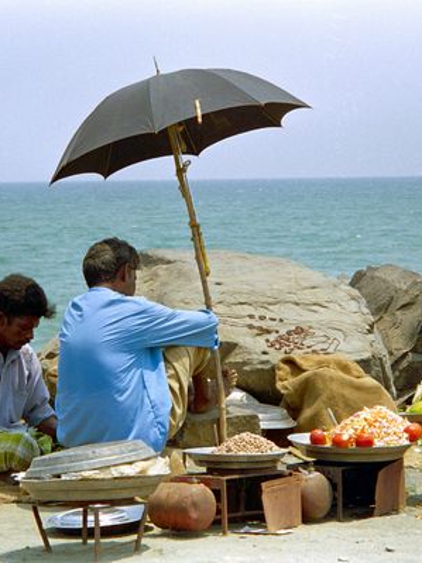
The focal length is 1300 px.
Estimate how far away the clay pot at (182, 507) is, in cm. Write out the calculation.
Endpoints: (147, 507), (217, 507)
True span ≈ 35.7 cm
Span in pixels = 217 − 147 = 70 px
Depth = focal length × true span / span in pixels = 1300 × 35.7 / 70 = 663.0 cm
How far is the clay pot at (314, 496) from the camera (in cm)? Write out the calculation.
Endpoints: (315, 470), (318, 521)
True span ≈ 27.5 cm
Span in pixels = √((318 − 315)² + (521 − 470)²) = 51 px
Depth = focal length × true span / span in pixels = 1300 × 27.5 / 51 = 701.0 cm
